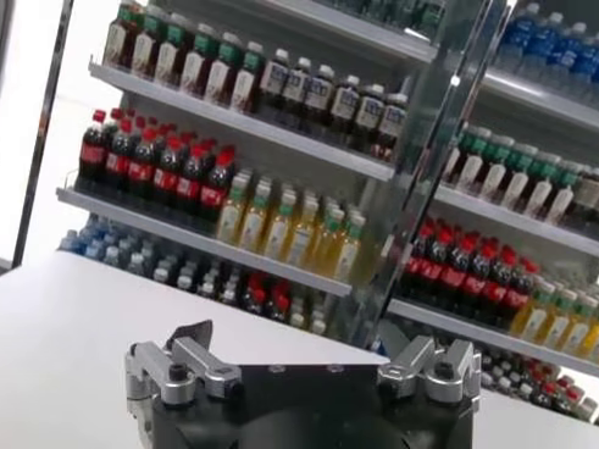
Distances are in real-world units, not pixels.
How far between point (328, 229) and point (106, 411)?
0.887 meters

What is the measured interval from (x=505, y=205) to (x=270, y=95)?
0.758 meters

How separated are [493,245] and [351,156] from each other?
605 millimetres

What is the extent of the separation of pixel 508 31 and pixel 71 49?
153.3 centimetres

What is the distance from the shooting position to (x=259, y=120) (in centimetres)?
108.9

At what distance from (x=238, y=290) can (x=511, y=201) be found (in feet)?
2.820

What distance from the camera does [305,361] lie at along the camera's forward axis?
552mm

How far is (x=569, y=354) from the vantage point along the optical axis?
1.296m

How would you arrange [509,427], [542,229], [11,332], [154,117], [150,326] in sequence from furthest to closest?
1. [154,117]
2. [542,229]
3. [509,427]
4. [150,326]
5. [11,332]

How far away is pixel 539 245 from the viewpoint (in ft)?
5.187

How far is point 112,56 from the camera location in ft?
3.520

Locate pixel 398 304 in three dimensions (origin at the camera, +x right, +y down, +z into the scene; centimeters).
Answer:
(28.8, 23.5, 120.2)

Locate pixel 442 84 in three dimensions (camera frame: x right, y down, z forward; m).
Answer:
(0.359, -0.353, 1.046)

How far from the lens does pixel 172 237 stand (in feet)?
3.688

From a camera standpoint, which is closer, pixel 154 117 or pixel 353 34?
pixel 353 34

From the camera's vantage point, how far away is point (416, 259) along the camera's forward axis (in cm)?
120.4

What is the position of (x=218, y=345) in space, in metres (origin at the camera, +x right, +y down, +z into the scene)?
(-0.105, 0.157, 0.514)

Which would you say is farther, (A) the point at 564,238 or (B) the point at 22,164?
(B) the point at 22,164

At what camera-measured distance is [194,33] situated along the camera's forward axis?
1.092 metres

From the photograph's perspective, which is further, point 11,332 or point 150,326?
point 150,326

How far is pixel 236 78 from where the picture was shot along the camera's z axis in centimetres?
111.4

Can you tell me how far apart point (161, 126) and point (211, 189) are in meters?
0.320

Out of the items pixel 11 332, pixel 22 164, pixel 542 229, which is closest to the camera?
pixel 11 332
